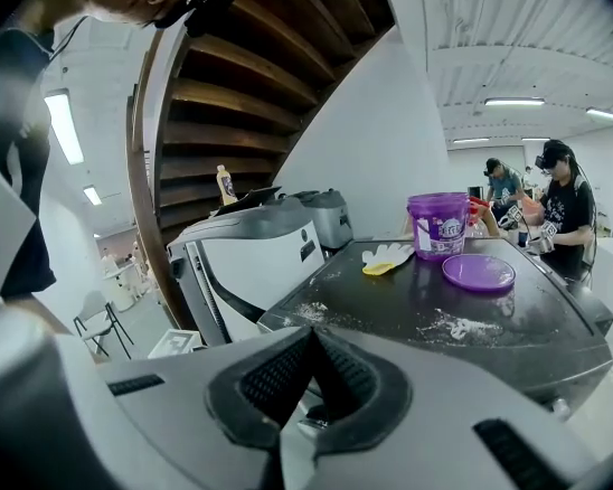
**Quick check: how far is the white appliance at pixel (247, 261) from the purple bucket at pixel (439, 223)? No need to be exact.**
roughly 54 cm

**Please report the distance between the lens and pixel (241, 107). No need to be exact.**
It's roughly 93 cm from the lens.

**Give me the direct distance from pixel (227, 262) to the yellow-and-white glove at pixel (386, 256). No need to be exact.**
Somewhere around 50 cm.

**how far away is the yellow-and-white glove at pixel (386, 256) from the camera in this shot
No need to be exact.**
The yellow-and-white glove at pixel (386, 256) sits about 45 cm away.

**Tell me the distance from the viewpoint to the white appliance at pixel (247, 261). No need to be exact.**
It's roughly 52 cm from the lens.

**When you look at this photo, can you tell me which of the two, the purple bucket at pixel (439, 223) or pixel (224, 131), is positioned farther away from the camera that took it?**
Pixel (224, 131).

